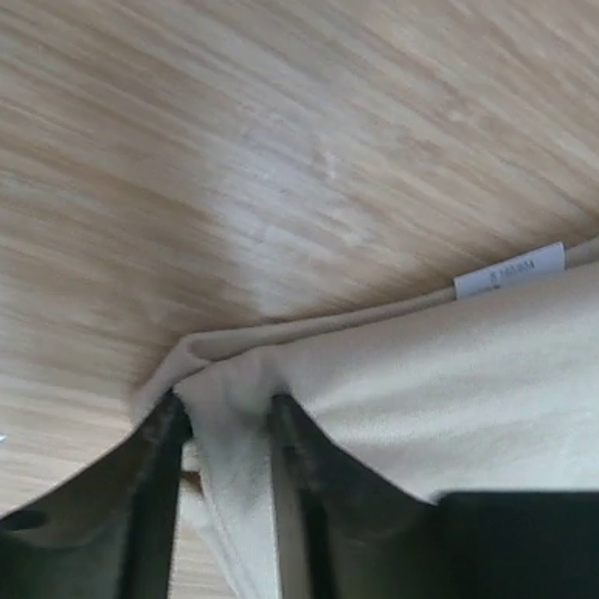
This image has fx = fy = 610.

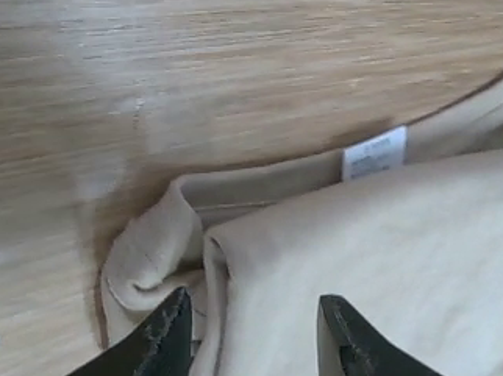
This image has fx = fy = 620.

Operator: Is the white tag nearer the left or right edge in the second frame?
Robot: right
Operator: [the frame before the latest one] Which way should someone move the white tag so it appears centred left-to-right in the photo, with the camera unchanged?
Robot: left
